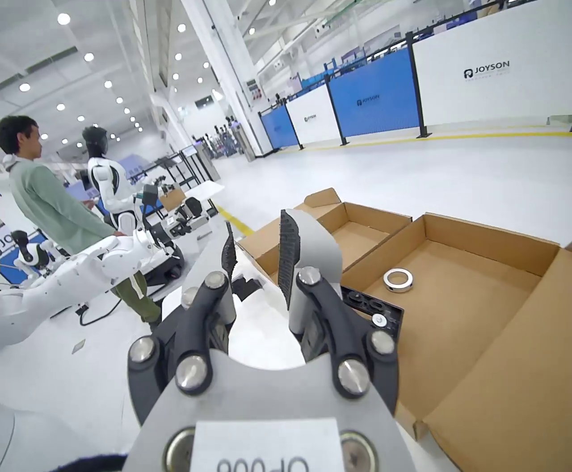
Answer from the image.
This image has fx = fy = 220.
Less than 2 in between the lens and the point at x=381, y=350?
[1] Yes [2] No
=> 2
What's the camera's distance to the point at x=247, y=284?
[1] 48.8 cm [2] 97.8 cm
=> 1
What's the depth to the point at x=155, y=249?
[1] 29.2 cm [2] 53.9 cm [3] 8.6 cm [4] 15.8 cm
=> 2
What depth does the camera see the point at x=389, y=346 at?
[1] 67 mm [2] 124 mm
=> 1
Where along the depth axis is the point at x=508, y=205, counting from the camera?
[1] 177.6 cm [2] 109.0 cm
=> 2
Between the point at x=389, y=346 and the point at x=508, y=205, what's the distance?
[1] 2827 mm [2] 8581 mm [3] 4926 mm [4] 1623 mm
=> 4
